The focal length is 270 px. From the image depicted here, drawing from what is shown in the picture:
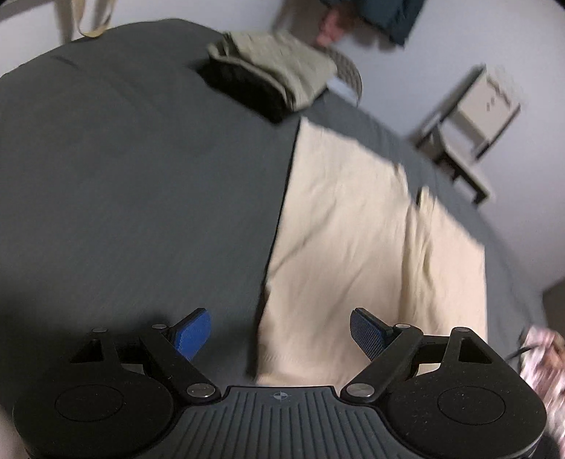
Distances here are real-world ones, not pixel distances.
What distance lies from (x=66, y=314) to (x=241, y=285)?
0.441 feet

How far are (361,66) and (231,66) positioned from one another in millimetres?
1397

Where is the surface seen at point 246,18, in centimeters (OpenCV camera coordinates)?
(-13.9, -83.0, 82.0)

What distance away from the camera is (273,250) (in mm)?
227

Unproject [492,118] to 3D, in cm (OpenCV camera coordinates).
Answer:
(122.7, -67.6, 114.0)

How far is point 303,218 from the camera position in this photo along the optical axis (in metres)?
0.26

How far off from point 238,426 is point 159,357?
38 mm

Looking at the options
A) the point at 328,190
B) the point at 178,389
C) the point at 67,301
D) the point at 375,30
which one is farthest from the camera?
the point at 375,30

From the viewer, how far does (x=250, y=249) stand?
8.90 inches

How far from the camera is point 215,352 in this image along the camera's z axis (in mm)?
167

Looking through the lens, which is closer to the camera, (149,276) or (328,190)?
(149,276)

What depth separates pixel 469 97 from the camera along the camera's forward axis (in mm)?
1135

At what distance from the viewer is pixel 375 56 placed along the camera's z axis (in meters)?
1.31

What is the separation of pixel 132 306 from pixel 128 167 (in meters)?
0.13

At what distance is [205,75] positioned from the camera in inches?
13.92

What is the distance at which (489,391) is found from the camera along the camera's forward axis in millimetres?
46

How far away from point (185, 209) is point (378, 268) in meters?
0.19

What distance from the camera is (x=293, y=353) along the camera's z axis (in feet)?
0.59

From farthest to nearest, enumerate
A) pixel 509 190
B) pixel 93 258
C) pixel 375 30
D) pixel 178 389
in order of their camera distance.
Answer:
pixel 509 190, pixel 375 30, pixel 93 258, pixel 178 389

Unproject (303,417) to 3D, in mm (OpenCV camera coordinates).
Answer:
(5, 41, 49)

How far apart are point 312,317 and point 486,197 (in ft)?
4.51

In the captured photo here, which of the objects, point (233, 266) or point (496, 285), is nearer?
point (233, 266)

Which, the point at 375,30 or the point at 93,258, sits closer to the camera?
the point at 93,258
